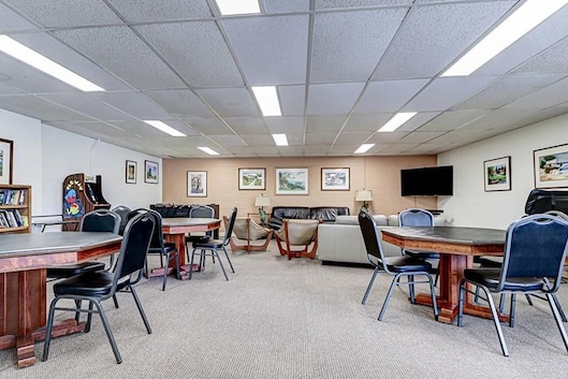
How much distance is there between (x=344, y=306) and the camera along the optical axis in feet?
10.2

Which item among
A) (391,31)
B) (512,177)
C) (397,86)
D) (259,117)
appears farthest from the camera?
(512,177)

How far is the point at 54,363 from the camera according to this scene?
186 centimetres

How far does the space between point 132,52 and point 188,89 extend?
933 millimetres

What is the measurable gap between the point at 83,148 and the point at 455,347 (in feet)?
22.2

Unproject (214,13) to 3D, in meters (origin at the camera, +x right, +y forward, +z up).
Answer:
(-0.49, 2.11, 1.21)

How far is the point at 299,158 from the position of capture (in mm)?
9178

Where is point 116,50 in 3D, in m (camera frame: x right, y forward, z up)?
(-1.45, 2.57, 1.19)

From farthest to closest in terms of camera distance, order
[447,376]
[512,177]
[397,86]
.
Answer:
[512,177] → [397,86] → [447,376]

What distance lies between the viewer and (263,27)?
2.30 m

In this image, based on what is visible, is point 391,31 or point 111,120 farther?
point 111,120

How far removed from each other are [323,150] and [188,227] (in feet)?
16.2

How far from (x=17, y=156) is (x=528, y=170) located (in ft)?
26.8

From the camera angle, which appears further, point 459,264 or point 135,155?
point 135,155

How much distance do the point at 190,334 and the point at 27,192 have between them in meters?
3.74

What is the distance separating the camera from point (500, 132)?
6.10m

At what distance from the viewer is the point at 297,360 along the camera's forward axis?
2029mm

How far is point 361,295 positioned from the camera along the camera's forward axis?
3458 millimetres

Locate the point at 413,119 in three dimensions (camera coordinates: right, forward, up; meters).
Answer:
(2.05, 5.06, 1.10)

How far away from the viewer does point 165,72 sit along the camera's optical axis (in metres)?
3.03

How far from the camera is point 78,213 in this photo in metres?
5.40

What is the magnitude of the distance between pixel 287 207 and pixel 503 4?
709 cm

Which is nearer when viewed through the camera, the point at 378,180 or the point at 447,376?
the point at 447,376
